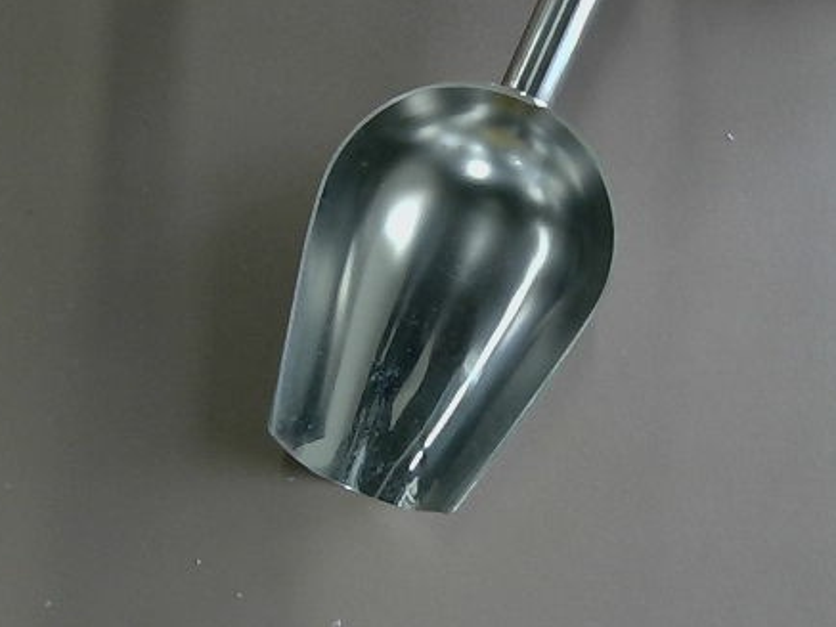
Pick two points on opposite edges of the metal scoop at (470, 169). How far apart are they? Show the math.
Actual span ≈ 8.8 cm
Edges: (354, 131), (610, 216)
Apparent span = √((610 − 354)² + (216 − 131)²) = 270 px
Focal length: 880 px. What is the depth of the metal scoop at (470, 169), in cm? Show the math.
Distance from the camera = focal length × actual span ÷ apparent span = 880 × 8.8 ÷ 270 = 28.7 cm
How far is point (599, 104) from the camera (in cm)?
32.6
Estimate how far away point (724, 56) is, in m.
0.328
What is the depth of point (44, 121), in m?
0.316
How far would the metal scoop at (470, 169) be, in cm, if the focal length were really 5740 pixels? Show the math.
Distance from the camera = focal length × actual span ÷ apparent span = 5740 × 8.8 ÷ 270 = 187.1 cm
